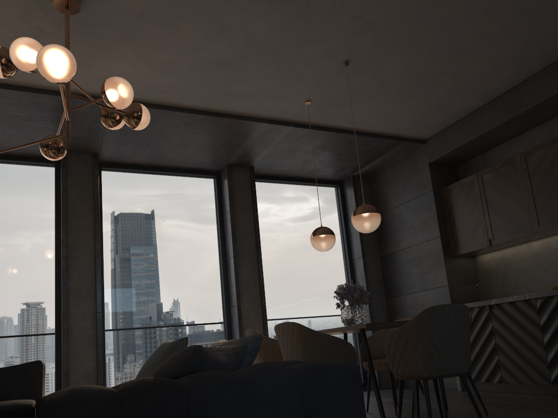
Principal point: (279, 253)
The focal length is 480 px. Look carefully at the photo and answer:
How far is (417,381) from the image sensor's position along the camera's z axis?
3622 mm

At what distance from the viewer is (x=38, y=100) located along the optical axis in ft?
14.0

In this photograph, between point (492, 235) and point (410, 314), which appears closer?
point (492, 235)

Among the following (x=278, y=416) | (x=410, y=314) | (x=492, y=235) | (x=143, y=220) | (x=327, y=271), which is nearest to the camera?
(x=278, y=416)

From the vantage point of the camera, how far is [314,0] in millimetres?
3427

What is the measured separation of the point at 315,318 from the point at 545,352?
2.84 meters

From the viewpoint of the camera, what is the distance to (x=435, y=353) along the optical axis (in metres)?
2.98

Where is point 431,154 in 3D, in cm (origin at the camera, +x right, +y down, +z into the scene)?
(190, -122, 597)

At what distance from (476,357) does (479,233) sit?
4.58 ft

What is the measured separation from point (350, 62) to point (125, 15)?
1901 millimetres

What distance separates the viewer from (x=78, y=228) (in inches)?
205

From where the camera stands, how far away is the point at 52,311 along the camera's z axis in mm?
5166

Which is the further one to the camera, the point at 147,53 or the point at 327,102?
the point at 327,102

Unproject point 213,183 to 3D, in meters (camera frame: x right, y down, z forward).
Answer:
(-0.85, -0.91, 6.31)

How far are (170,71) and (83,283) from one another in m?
2.41

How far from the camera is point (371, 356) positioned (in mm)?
4639

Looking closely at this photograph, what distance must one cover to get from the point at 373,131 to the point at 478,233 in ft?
5.53

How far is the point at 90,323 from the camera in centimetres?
506

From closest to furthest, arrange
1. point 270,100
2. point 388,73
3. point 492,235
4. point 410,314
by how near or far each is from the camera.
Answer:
1. point 388,73
2. point 270,100
3. point 492,235
4. point 410,314

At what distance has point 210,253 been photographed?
6079 mm

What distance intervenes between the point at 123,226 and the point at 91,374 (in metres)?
1.73

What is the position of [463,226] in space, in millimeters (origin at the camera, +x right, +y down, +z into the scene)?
(2184, -319, 5697)

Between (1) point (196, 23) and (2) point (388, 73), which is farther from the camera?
(2) point (388, 73)
